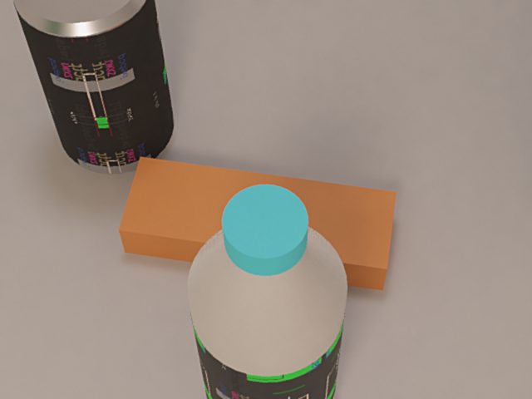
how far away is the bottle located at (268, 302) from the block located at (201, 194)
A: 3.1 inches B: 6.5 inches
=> B
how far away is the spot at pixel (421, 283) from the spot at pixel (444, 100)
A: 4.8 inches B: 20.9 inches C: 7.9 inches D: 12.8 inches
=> A
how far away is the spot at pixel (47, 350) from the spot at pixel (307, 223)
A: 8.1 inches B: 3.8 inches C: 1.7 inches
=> A
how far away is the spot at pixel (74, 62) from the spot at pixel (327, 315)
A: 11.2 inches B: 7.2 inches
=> B
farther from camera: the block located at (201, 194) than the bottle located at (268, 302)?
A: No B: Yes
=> B
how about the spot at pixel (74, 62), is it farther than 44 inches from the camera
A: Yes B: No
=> B
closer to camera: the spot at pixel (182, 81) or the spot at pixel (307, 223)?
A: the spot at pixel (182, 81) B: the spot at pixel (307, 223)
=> B
